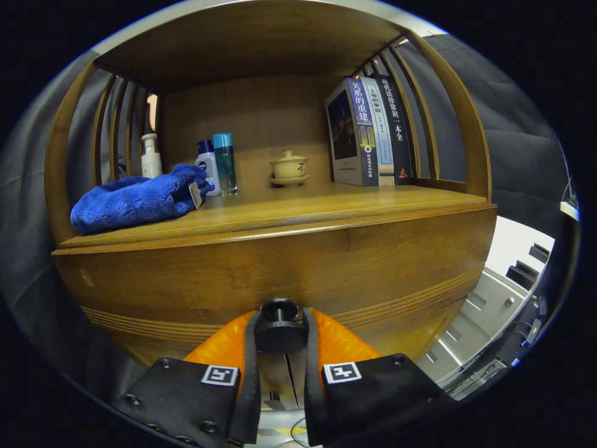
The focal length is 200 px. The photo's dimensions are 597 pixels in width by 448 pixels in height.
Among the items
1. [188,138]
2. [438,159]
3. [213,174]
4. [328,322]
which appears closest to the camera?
[328,322]

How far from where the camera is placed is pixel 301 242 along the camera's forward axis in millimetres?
131

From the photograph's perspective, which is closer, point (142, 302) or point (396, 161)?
point (142, 302)

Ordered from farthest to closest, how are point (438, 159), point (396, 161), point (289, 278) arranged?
point (396, 161) > point (438, 159) > point (289, 278)

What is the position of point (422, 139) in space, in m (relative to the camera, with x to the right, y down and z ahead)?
(0.215, -0.168, 0.272)

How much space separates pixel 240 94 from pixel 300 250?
1.710ft

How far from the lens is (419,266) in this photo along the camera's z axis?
0.155m

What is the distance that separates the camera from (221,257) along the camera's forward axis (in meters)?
0.124

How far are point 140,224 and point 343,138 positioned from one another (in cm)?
38.3

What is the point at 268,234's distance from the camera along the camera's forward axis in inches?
5.01

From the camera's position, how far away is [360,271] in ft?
0.473

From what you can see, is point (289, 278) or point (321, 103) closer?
point (289, 278)

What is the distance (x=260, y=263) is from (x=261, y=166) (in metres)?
0.399

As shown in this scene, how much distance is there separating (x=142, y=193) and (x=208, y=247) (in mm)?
113

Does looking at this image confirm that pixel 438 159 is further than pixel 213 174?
No

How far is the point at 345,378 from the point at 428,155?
14.04 inches

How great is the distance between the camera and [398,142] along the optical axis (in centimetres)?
30.9

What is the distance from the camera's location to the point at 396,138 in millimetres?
306

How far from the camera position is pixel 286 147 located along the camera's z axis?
471 mm

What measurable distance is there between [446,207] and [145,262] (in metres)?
0.257

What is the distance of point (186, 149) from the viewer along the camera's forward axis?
16.97 inches

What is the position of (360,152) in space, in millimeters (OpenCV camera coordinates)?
(107, -139, 313)

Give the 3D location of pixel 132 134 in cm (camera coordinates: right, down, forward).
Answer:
(-33.2, -22.0, 27.0)
